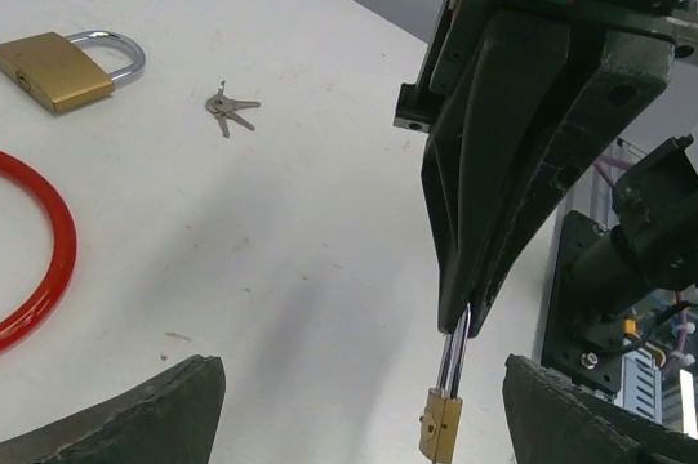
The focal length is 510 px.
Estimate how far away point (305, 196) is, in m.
0.404
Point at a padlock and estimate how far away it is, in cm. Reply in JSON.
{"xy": [48, 65], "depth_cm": 36.4}
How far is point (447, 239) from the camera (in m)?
0.220
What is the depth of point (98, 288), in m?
0.306
